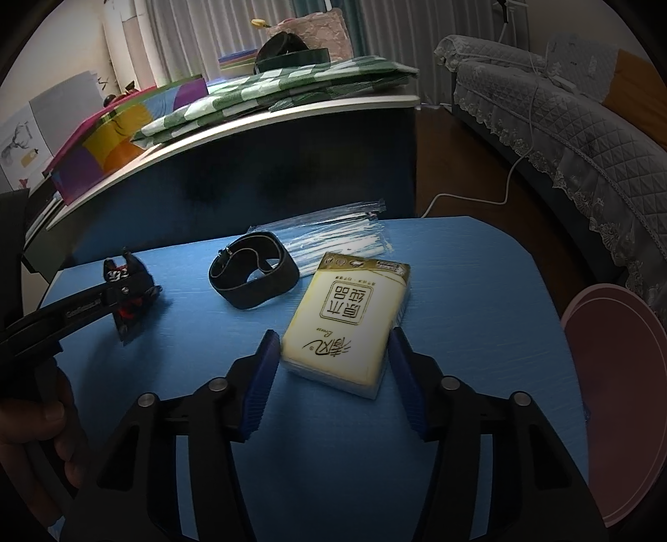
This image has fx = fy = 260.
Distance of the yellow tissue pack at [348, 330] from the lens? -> 4.7 inches.
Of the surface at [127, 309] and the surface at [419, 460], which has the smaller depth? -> The surface at [419, 460].
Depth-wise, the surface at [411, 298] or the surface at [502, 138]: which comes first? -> The surface at [411, 298].
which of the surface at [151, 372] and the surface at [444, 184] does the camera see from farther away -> The surface at [444, 184].
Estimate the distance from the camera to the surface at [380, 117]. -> 5.7 inches.
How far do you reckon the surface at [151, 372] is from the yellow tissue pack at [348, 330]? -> 6.0 inches.
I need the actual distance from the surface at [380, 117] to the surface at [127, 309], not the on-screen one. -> 9.5 inches.
